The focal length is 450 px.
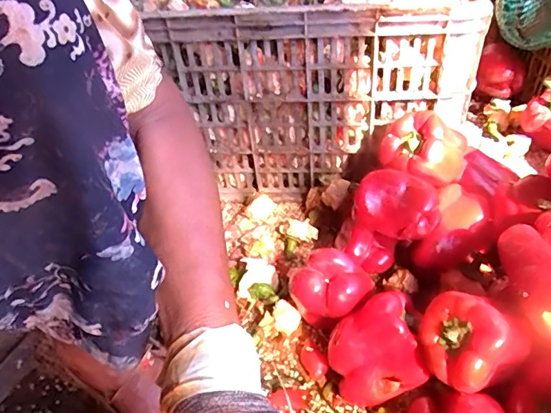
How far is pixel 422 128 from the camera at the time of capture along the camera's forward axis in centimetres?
53.5

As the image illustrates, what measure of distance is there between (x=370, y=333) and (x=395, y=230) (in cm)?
12.7

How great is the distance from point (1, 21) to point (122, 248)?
0.103m

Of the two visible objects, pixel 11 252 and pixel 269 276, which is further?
pixel 269 276

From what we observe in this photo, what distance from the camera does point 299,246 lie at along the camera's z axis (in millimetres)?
628

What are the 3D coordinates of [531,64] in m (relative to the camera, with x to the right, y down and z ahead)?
(0.465, -0.258, 0.816)

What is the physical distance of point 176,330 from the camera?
0.263m

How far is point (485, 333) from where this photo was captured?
14.13 inches

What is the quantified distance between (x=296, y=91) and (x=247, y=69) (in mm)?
69

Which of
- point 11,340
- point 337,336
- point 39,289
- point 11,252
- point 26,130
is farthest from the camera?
point 11,340

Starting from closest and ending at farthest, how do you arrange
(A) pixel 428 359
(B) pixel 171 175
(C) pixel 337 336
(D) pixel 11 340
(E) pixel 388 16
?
(B) pixel 171 175
(A) pixel 428 359
(C) pixel 337 336
(E) pixel 388 16
(D) pixel 11 340

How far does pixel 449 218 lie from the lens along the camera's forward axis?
53.5 centimetres

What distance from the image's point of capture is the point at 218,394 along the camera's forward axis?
22.2 centimetres

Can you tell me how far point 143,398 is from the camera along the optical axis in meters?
0.411

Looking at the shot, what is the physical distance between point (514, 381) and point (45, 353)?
16.67 inches

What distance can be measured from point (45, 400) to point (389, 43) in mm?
561

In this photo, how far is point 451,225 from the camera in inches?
20.79

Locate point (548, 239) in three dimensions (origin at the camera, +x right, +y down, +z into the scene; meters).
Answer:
(0.246, 0.030, 0.402)

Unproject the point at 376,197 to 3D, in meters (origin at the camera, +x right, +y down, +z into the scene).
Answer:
(0.116, -0.010, 0.520)

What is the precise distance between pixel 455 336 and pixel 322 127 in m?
0.342

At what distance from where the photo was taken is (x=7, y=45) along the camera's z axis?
0.375 ft

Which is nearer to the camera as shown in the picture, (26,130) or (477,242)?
(26,130)

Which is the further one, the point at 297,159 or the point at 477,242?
the point at 297,159
